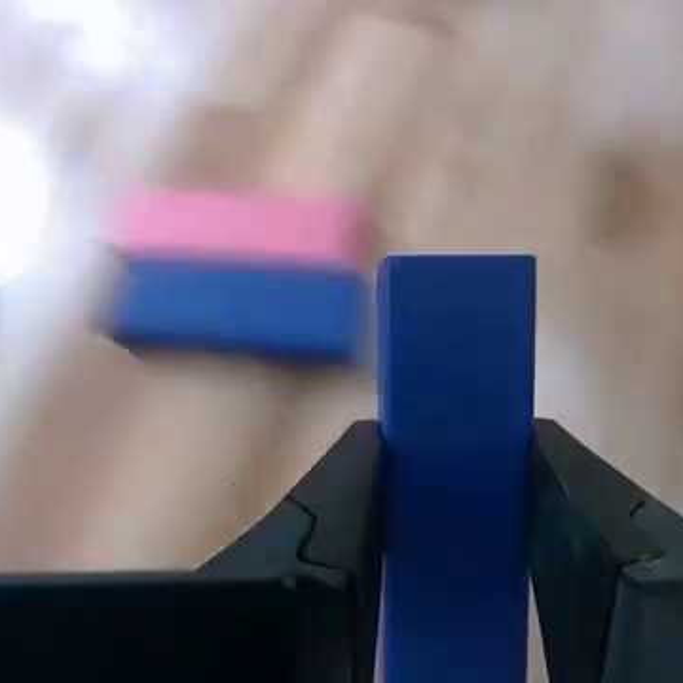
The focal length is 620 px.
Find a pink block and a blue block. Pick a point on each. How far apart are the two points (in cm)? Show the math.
Pink block: pixel (232, 226), depth ~ 17.9 cm
Blue block: pixel (279, 312), depth ~ 16.5 cm
Gap in the image plane ~ 3.0 cm
Depth gap = 17.9 - 16.5 = 1.4 cm
Distance = sqrt(gap in the image plane**2 + depth gap**2) = sqrt(3.0**2 + 1.4**2) = 3.3 cm
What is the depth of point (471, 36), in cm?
21.4
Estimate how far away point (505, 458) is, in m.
0.093
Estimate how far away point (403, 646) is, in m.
0.097
